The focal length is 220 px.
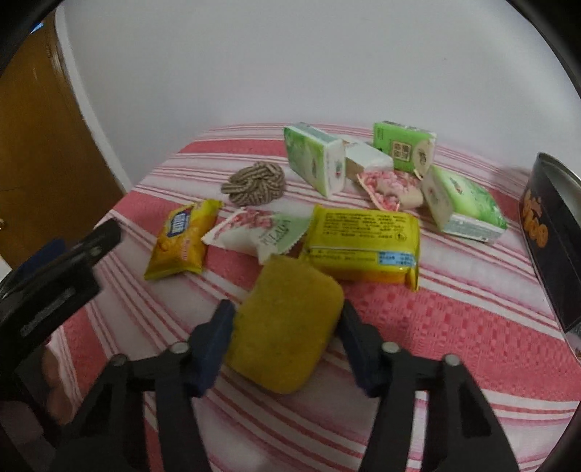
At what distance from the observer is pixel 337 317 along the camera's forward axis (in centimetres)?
10.6

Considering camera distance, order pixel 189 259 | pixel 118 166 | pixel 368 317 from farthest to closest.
pixel 118 166, pixel 189 259, pixel 368 317

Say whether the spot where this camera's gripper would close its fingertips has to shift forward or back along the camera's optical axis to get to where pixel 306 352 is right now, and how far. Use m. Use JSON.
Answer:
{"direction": "back", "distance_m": 0.034}

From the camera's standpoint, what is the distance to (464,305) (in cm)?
10.3

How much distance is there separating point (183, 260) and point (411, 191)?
0.184 m

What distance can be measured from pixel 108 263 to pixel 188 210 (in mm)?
125

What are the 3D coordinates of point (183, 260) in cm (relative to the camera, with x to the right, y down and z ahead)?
(-7.8, 1.1, 15.6)

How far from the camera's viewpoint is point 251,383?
10.4 centimetres

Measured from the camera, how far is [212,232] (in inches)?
6.94

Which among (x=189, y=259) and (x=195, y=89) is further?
(x=195, y=89)

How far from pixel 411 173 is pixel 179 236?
22.1cm

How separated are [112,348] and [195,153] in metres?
0.315

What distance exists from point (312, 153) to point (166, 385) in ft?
0.591

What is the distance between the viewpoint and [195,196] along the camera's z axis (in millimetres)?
233

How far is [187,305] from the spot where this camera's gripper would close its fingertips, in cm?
7.3

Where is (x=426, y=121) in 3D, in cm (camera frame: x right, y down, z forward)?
(20.2, -17.9, 24.0)

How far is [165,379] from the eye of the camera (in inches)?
2.22

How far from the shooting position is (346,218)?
14.6 centimetres

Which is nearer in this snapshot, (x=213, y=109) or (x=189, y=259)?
(x=189, y=259)

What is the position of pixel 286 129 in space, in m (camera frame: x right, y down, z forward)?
(0.000, -0.110, 0.194)

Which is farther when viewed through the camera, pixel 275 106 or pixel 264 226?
pixel 275 106

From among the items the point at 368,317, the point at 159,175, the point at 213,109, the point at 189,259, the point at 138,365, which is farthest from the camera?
the point at 213,109

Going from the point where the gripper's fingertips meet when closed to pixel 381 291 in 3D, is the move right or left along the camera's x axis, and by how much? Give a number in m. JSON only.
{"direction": "right", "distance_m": 0.056}

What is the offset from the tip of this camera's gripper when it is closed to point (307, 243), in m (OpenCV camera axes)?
(0.012, -0.038, 0.014)

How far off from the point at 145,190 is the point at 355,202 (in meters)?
0.298

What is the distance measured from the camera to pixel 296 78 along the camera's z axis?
0.288 m

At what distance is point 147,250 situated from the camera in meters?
0.192
